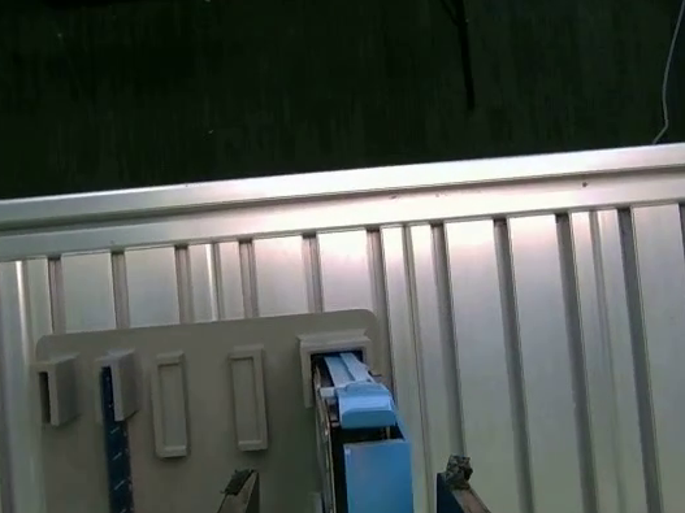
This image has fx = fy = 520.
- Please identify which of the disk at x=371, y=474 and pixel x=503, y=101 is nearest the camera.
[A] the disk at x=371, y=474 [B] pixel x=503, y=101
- A
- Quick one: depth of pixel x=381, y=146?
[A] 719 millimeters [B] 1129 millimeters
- B
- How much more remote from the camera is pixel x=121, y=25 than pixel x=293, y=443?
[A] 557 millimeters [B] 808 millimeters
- B
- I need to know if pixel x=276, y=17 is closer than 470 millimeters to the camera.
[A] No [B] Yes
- A
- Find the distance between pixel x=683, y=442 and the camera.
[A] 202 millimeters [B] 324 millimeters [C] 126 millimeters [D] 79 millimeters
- B
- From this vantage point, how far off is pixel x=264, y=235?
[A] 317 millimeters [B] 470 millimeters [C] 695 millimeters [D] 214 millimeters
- A
